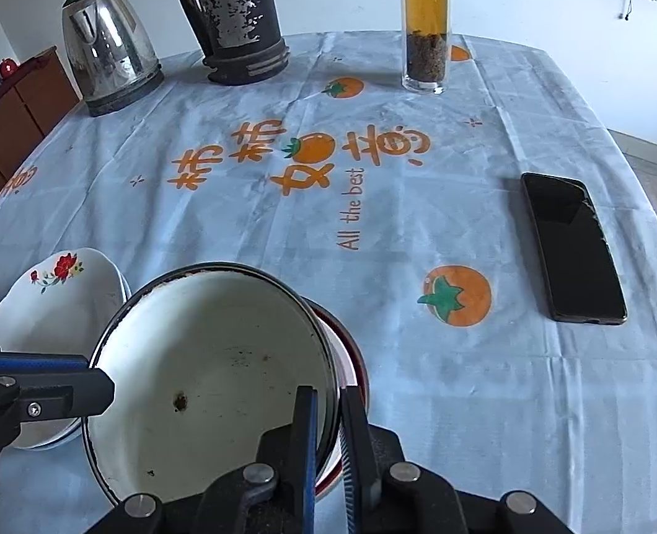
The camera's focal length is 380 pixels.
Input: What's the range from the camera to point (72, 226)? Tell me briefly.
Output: 37.4 centimeters.
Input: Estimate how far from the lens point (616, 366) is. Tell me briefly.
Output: 21.7 centimeters, roughly.
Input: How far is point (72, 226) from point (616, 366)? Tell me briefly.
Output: approx 55.4 centimeters
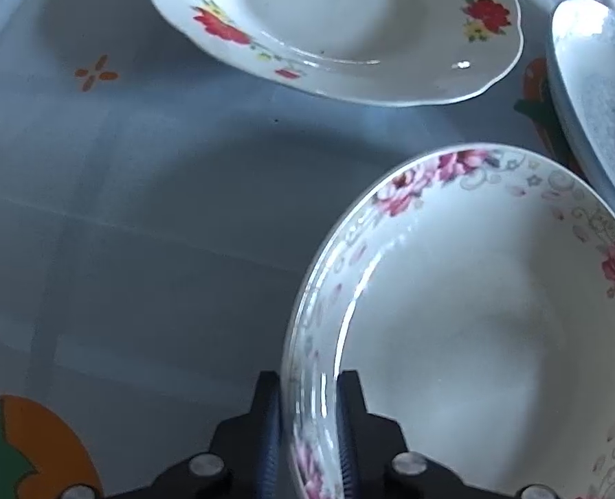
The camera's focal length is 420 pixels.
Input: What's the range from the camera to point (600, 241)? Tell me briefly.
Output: 15.3 centimeters.
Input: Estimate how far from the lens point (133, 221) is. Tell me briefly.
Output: 14.4 centimeters, roughly.
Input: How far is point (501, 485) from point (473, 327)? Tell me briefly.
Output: approx 7.0 centimeters
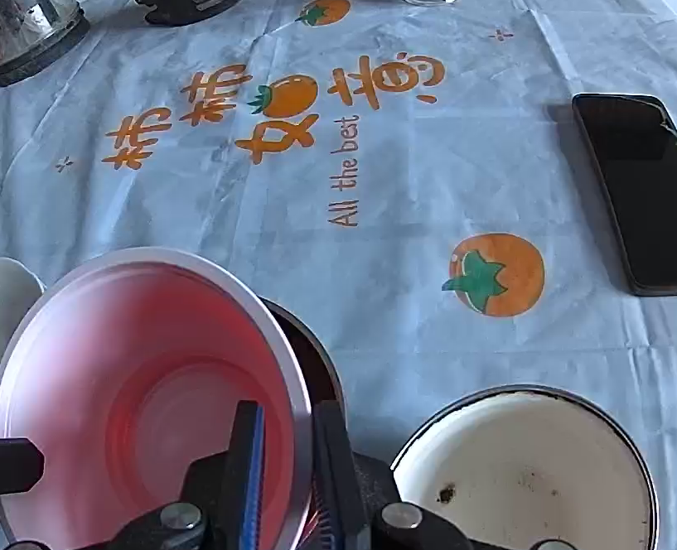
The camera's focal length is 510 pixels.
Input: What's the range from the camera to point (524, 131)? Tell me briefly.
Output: 31.9 centimeters.
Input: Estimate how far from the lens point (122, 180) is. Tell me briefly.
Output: 36.5 centimeters, roughly.
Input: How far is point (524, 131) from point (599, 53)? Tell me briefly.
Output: approx 13.5 centimeters
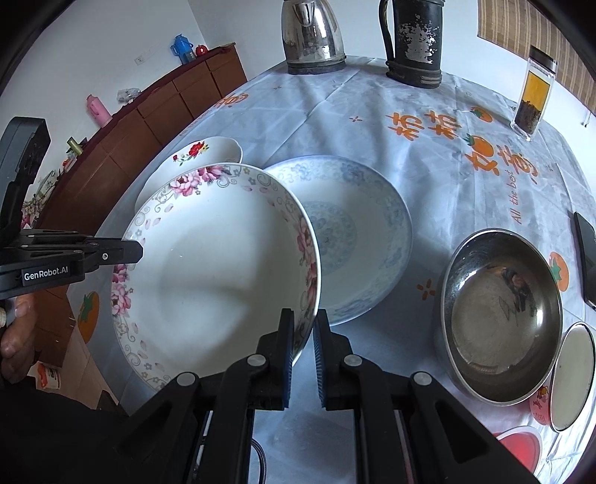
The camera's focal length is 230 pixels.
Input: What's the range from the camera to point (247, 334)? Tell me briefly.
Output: 14.3 centimeters.
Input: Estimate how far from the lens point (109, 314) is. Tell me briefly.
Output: 22.6 centimeters, roughly.
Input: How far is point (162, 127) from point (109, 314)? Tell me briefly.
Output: approx 192.2 centimeters
